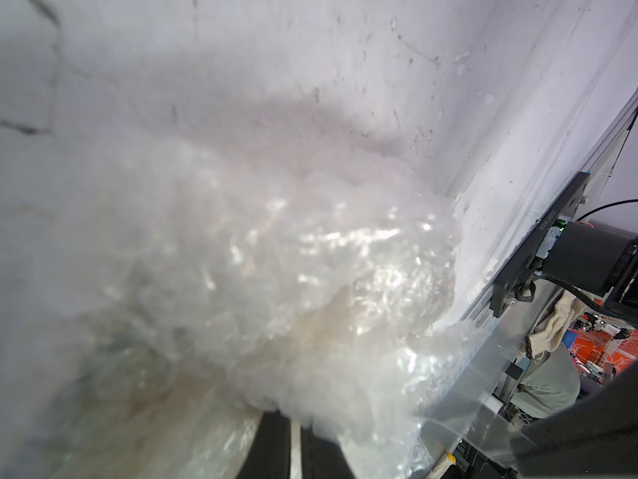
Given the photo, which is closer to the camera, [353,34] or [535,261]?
[353,34]

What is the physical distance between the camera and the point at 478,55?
0.350 ft

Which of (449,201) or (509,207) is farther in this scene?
(509,207)

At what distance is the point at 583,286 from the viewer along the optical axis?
0.315 meters

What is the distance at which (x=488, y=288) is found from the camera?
0.881 ft

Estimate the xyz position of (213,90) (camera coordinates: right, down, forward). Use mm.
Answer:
(-22, -29, 54)

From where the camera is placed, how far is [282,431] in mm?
68

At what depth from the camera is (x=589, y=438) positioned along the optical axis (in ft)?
0.358

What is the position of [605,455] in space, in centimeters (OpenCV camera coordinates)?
(10.2, 7.2, 10.5)

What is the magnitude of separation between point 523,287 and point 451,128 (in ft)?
0.931

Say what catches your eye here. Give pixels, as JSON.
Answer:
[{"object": "bubble wrap", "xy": [273, 270]}]

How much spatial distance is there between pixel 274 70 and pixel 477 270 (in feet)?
0.720

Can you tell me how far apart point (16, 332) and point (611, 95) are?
15.98 inches

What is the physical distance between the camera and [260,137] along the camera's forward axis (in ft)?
0.207

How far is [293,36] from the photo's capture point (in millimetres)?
60

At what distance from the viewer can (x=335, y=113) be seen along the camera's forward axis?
2.95 inches

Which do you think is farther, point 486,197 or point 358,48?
point 486,197

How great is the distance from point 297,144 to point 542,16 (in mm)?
137
